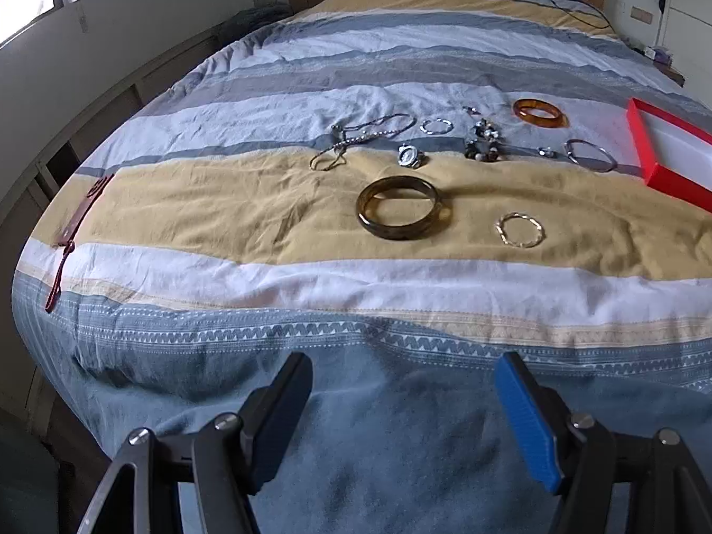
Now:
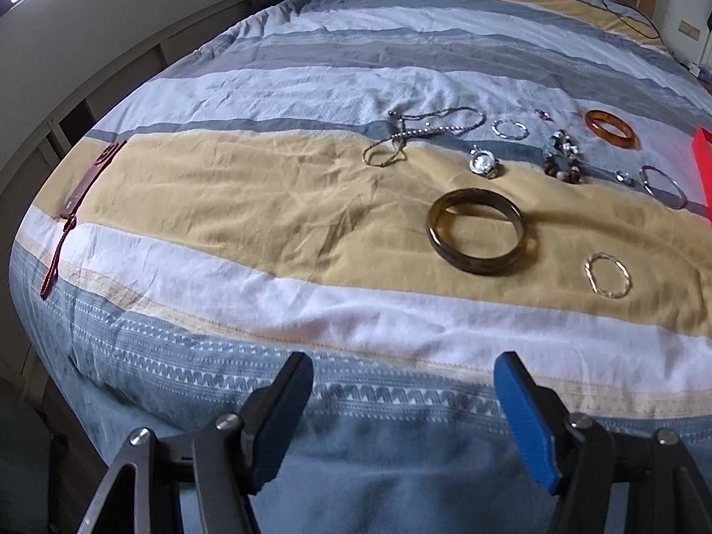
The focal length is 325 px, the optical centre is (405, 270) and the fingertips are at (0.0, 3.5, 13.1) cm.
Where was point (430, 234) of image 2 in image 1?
[358, 215]
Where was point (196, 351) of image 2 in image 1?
[178, 320]
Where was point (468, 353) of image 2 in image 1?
[385, 298]
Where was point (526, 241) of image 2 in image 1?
[439, 210]
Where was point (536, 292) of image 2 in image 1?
[447, 248]
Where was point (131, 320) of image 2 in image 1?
[127, 308]
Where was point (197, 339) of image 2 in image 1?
[179, 313]
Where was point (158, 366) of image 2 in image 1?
[148, 335]
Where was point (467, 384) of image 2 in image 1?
[378, 320]
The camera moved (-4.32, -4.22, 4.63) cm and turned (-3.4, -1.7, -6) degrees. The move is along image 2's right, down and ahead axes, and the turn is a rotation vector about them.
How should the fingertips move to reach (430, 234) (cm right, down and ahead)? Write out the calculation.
Same point in image 1: (358, 215)
Lens distortion: small
With the camera's turn undone = (358, 215) rotated by (3.4, 1.7, 6) degrees = (374, 191)
Shift in x = 374 − 430 = -56 px
Pixels from centre = 374 − 405 = -31 px
Depth = (focal length × move right − pixels from centre × move ahead) ÷ shift = (325 × (-4.32) − (-31) × 4.63) ÷ (-56) = (-1404 − (-143.53)) ÷ (-56) = -1260.47 ÷ (-56) = 22.5 cm
Right of the camera = (x − centre x) × depth ÷ focal length = (430 − 405) × 22.5 ÷ 325 = 1.7 cm
Down from the camera = (y − centre y) × depth ÷ focal length = (234 − 270) × 22.5 ÷ 325 = -2.5 cm
Offset = (right, down, depth) − fingertips = (1.7, -2.5, 22.5) − (0.0, 3.5, 13.1) = (1.7, -6.0, 9.4) cm
Between the fingers? no
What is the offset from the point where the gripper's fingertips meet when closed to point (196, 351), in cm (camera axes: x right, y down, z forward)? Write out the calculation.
Same point in image 1: (178, 320)
Lens distortion: too large to triangulate
Estimated depth ≈ 16.6 cm
Right of the camera ≈ -12.9 cm
Down from the camera ≈ 5.0 cm
Offset = (right, down, depth) − fingertips = (-12.9, 5.0, 16.6) − (0.0, 3.5, 13.1) = (-12.9, 1.5, 3.5) cm
Between the fingers? no
